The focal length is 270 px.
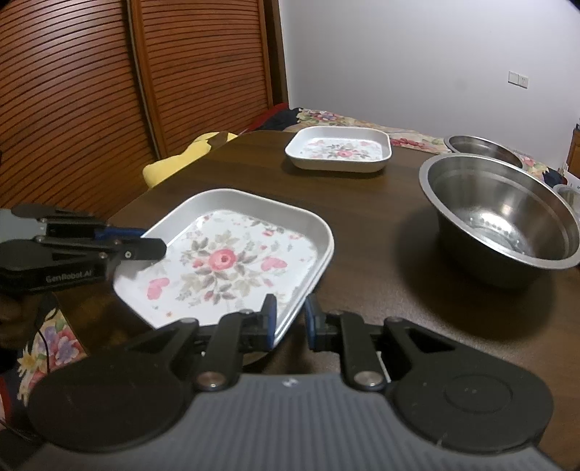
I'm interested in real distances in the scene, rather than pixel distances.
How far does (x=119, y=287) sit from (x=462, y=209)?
31.4cm

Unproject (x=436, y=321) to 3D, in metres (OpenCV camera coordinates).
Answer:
(0.100, 0.058, 0.160)

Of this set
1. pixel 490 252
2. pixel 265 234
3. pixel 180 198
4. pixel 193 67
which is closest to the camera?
pixel 490 252

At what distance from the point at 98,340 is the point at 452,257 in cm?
30.0

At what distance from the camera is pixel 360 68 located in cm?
174.8

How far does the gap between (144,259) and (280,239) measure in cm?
10.3

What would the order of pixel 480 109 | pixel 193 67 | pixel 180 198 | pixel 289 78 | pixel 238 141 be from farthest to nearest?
pixel 289 78
pixel 480 109
pixel 193 67
pixel 238 141
pixel 180 198

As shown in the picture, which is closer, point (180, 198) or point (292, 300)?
point (292, 300)

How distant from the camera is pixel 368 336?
0.08 metres

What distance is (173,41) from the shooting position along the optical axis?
2.209ft

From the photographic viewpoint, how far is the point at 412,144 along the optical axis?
111.3cm

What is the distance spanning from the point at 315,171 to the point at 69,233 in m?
0.29

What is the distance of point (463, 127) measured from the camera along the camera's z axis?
1.61 m

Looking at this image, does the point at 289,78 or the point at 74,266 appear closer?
the point at 74,266

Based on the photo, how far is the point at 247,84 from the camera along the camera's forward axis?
42.64 inches

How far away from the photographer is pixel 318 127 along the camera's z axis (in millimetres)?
424

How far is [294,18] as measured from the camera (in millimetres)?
1672

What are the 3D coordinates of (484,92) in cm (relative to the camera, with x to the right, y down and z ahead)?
(141.0, -107.3, 135.2)

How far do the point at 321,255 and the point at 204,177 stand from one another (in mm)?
259

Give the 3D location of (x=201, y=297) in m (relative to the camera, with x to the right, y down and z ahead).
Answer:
(-0.059, 0.039, 0.164)

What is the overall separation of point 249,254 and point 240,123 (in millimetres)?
1114

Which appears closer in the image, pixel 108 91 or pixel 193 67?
pixel 108 91

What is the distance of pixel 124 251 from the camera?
16.3cm
